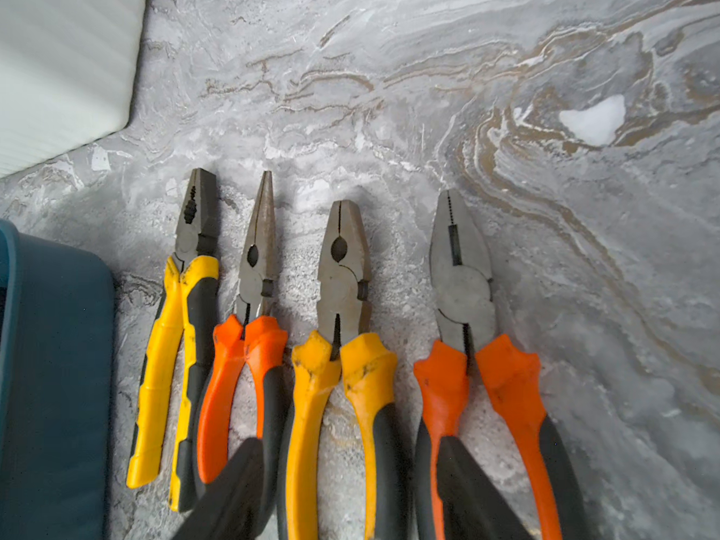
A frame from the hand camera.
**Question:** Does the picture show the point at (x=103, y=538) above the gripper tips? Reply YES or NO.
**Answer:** NO.

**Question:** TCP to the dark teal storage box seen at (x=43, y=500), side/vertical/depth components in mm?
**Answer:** 167 left; 109 down; 53 forward

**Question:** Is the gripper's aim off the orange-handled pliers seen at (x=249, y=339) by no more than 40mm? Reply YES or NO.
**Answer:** NO.

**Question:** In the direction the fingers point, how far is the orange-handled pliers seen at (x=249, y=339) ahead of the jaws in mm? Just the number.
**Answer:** 75

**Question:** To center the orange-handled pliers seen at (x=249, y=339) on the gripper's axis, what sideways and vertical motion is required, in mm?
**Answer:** 51 left; 24 down

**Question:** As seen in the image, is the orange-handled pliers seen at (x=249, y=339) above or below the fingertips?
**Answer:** Above.

